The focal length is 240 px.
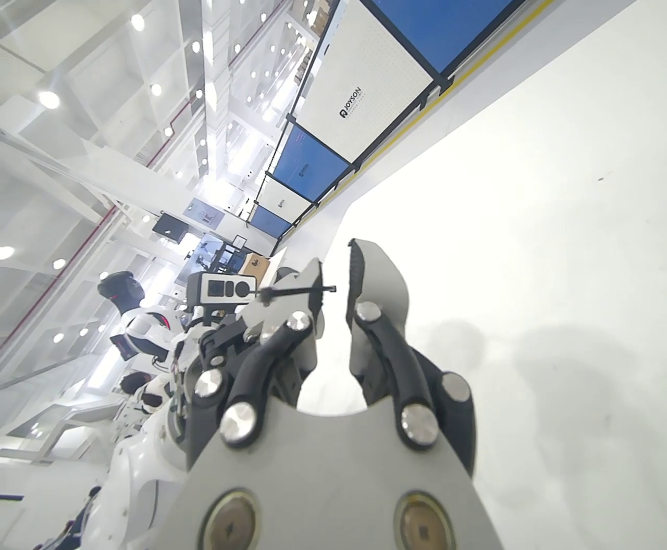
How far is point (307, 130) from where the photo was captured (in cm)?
251.5

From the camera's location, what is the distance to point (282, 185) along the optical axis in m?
3.52

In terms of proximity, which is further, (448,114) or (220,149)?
(220,149)

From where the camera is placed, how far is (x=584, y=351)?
153 mm

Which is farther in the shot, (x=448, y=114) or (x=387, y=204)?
(x=448, y=114)

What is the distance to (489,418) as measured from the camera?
0.591ft

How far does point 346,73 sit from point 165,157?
13.528 ft

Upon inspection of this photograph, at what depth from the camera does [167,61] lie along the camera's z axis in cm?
364.2

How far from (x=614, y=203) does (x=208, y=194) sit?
20.221 ft

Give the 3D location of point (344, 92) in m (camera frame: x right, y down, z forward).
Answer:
(-0.056, -1.465, 2.054)

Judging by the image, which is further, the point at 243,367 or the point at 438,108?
the point at 438,108

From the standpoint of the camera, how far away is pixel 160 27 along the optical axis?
329.4cm

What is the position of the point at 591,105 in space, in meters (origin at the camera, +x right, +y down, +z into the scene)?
(0.232, -0.147, 0.224)

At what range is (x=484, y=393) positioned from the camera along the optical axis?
0.19 meters

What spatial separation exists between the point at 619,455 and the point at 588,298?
0.298 feet

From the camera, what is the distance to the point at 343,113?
222.6 cm

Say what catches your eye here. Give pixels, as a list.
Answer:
- thin black zip tie (300, 292)

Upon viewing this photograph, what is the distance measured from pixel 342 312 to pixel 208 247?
4.13 metres
